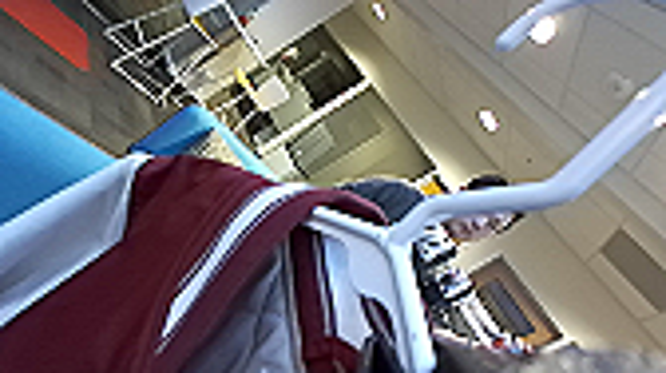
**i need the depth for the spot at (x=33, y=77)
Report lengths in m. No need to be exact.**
2.0 m

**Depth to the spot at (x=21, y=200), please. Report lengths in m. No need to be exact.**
0.7 m

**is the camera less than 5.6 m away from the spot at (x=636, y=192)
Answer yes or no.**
Yes

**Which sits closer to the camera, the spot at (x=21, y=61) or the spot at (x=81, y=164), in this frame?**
The spot at (x=81, y=164)

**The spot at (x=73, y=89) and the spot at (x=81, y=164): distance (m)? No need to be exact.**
1.9 m

